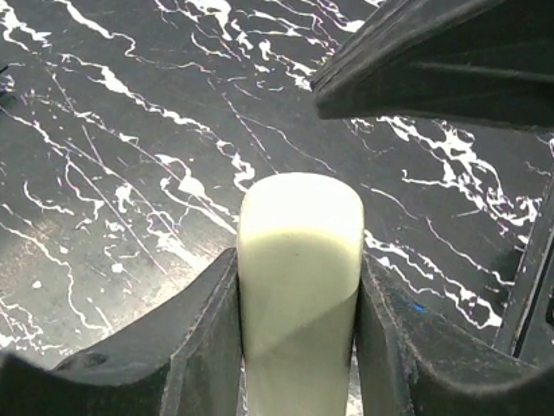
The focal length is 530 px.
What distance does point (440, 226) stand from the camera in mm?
427

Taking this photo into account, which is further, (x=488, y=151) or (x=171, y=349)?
(x=488, y=151)

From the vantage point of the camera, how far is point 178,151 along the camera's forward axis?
0.405 meters

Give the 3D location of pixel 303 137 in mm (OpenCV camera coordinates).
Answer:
(22, -58, 437)

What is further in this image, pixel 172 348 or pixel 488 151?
pixel 488 151

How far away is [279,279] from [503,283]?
35.4cm

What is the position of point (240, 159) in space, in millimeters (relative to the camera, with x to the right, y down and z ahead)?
(-28, -38, 414)

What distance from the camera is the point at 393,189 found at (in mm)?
434

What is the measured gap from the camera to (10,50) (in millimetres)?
413

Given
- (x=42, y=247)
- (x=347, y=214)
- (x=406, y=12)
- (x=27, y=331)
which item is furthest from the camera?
(x=42, y=247)

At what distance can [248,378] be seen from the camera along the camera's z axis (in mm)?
134

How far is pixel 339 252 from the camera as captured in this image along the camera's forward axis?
0.368 ft

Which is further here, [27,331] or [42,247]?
[42,247]

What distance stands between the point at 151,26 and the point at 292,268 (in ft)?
1.298

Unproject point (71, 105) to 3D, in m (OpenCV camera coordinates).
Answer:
(-0.154, -0.077, 0.403)

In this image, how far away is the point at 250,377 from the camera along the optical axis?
0.434ft

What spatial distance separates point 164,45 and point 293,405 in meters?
0.381

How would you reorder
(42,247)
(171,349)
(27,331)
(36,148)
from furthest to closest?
(36,148), (42,247), (27,331), (171,349)

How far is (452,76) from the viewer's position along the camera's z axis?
0.156 m

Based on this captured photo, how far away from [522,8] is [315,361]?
104 mm

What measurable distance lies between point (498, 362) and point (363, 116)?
11.6cm

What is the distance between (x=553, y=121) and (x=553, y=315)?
306mm

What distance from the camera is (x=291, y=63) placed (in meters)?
0.471
